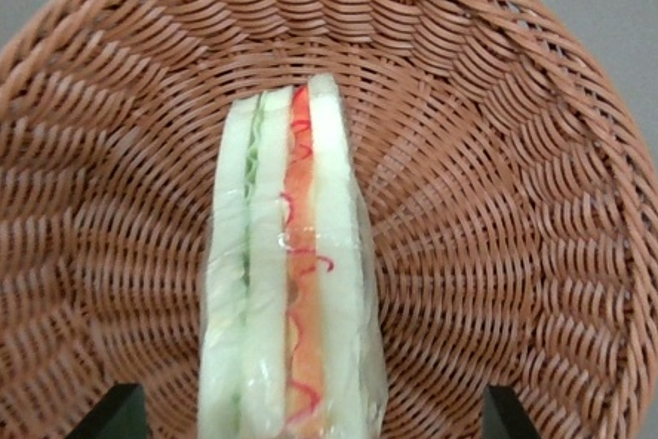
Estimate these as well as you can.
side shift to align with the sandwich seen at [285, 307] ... Left: 1.0 cm.
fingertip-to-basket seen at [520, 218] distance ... 14.2 cm.
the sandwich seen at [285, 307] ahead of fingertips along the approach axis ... 1.0 cm.
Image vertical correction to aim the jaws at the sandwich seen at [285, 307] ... Up.
